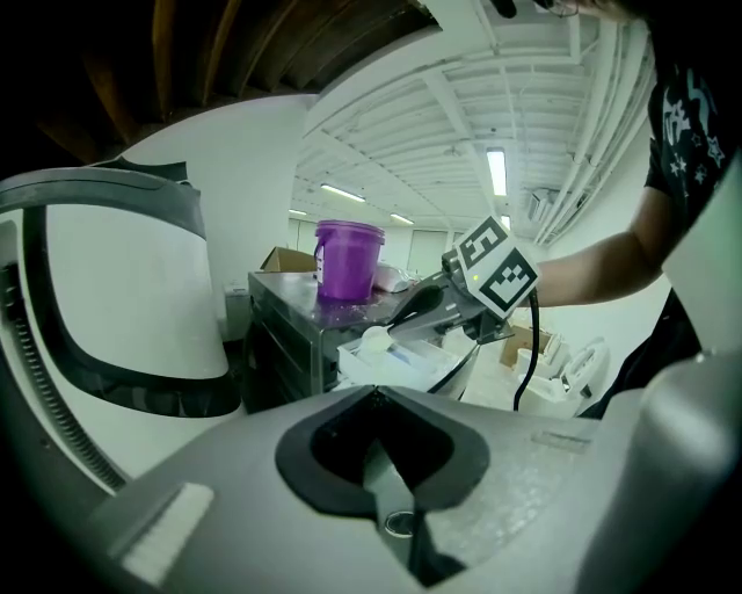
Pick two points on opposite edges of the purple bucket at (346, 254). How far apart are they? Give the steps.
Actual size ≈ 13.5 cm
Edge pixels: (316, 257), (376, 264)
Size in pixels = √((376 − 316)² + (264 − 257)²) = 60 px
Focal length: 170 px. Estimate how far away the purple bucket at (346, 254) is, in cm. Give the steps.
Depth = focal length × actual size / size in pixels = 170 × 13.5 / 60 = 38.2 cm
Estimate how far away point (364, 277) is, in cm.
38.9
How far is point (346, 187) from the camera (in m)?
3.52
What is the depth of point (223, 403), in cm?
25.8
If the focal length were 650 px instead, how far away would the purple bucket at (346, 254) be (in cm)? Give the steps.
Depth = focal length × actual size / size in pixels = 650 × 13.5 / 60 = 146.2 cm
